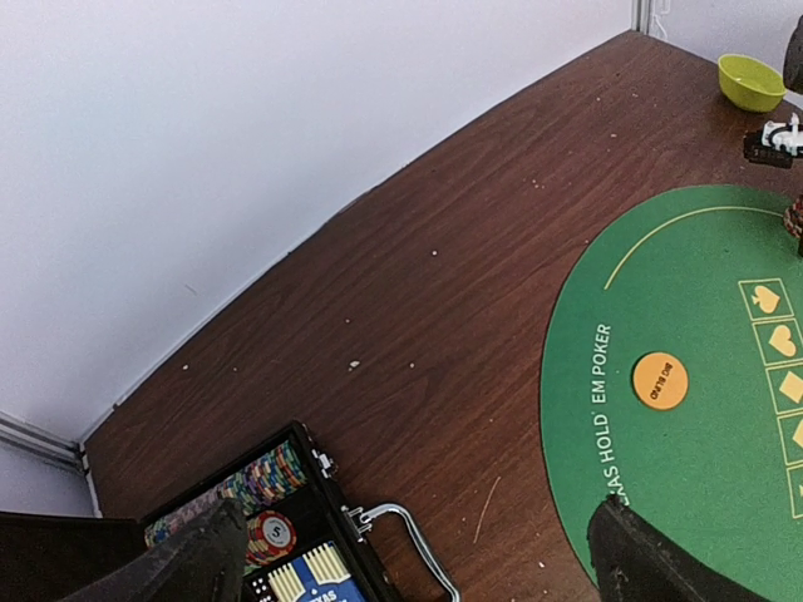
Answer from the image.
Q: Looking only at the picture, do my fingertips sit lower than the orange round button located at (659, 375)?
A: yes
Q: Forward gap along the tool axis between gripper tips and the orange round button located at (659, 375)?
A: 7.7 inches
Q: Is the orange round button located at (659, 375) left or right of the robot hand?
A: right
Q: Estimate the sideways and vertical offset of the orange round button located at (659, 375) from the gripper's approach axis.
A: 7.8 inches to the right, then 3.5 inches down
